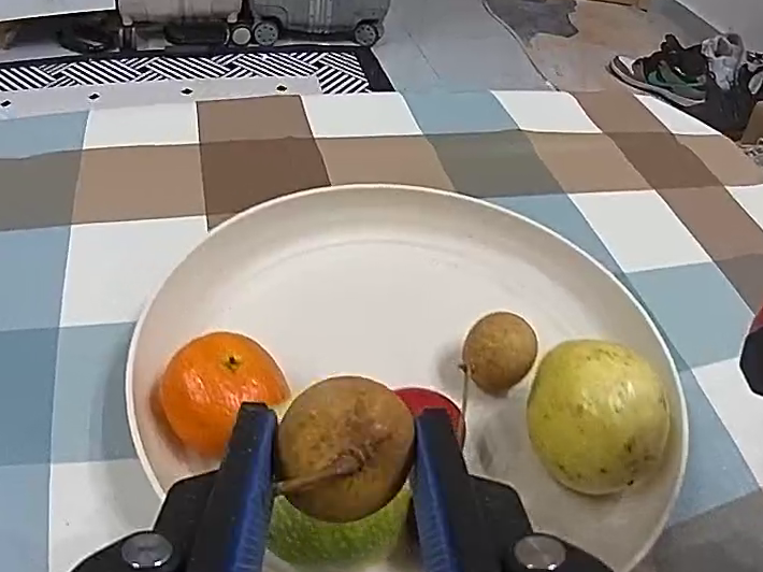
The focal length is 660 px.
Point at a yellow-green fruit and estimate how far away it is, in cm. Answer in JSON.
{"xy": [598, 417], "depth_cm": 22.3}
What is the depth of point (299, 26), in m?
1.743
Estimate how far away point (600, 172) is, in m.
0.452
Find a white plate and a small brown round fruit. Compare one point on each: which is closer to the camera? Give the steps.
White plate: pixel (362, 266), depth ≈ 33.4 cm
Small brown round fruit: pixel (498, 349), depth ≈ 27.5 cm
Comparison: 27.5 < 33.4
Answer: small brown round fruit
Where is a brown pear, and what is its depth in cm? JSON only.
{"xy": [347, 445], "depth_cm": 11.5}
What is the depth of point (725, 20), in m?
2.166
